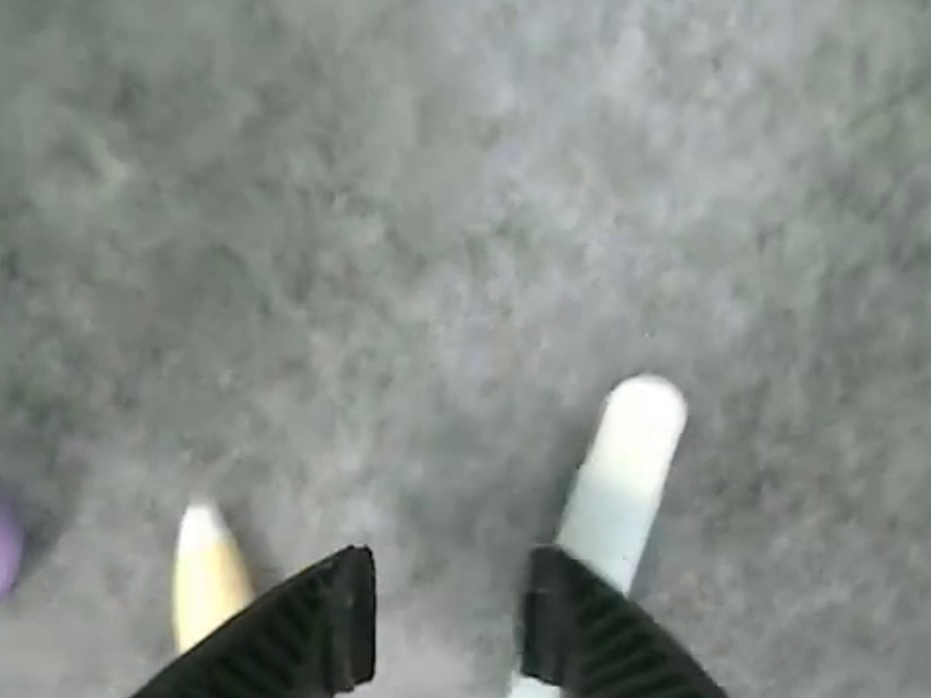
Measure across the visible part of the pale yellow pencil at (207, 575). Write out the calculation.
Actual size ≈ 1.1 cm
Opposite edges: (173, 578), (248, 573)
Apparent size = √((248 − 173)² + (578 − 573)²) = 75 px
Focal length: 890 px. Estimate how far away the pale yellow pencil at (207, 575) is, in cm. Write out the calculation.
Depth = focal length × actual size ÷ apparent size = 890 × 1.1 ÷ 75 = 13.1 cm
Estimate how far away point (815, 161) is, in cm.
13.0
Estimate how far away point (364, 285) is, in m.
0.127
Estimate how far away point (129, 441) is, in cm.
13.0
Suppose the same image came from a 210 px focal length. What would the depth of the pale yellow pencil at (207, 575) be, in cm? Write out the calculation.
Depth = focal length × actual size ÷ apparent size = 210 × 1.1 ÷ 75 = 3.1 cm
